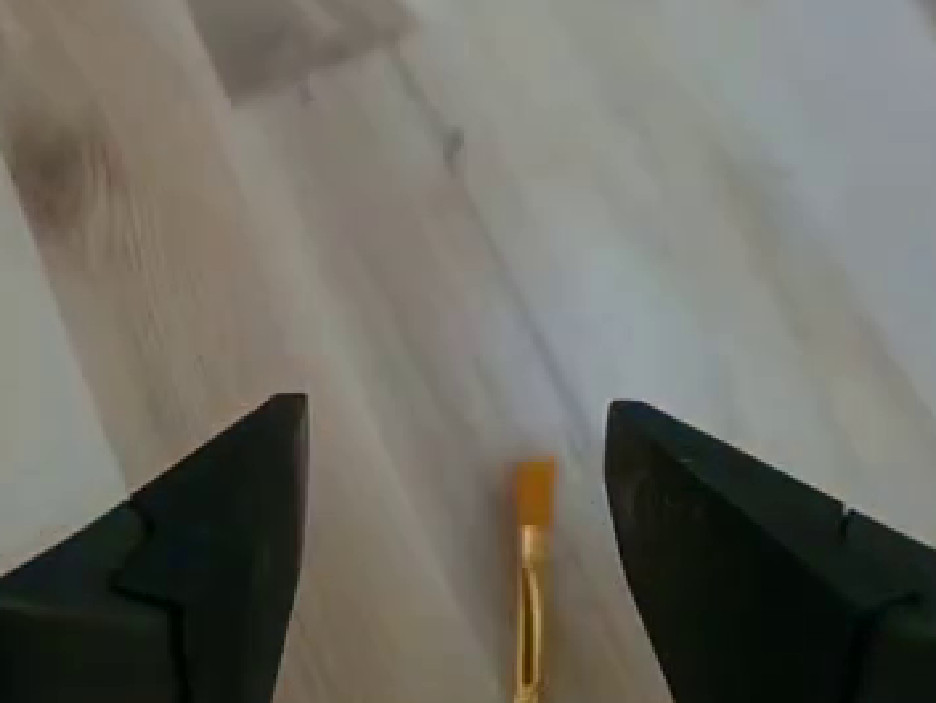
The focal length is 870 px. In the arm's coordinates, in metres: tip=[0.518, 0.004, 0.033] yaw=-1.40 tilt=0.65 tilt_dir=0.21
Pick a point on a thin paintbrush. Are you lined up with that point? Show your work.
Thin paintbrush: at (534, 478)
Where the gripper would land, going straight down: (451, 464)
Error right in the image ≈ 0.014 m
Error up in the image ≈ -0.002 m
Image right, in the arm's axes = (cos(yaw), sin(yaw)) = (cos(-1.40), sin(-1.40)) = (0.170, -0.985)
Image up, in the arm's axes = (-sin(yaw), cos(yaw)) = (0.985, 0.170)
Move = error right × image right + error up × image up = 0.014 × (0.170, -0.985) + (-0.002) × (0.985, 0.170) = (0.000, -0.014) m
Target = tip + move = (0.518, 0.004) + (0.000, -0.014) = (0.518, -0.010) m
Distance to move = √(0.000² + (-0.014)²) = 0.014 m
Lined up (within 0.02 m)? 0.014 < 0.02, so yes
